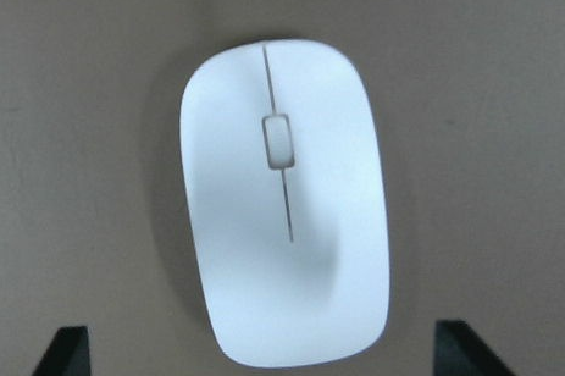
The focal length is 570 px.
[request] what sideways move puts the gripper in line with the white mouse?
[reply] 0.3 inches right.
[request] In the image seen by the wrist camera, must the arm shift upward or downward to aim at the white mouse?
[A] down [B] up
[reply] B
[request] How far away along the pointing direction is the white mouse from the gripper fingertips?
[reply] 0.3 inches.
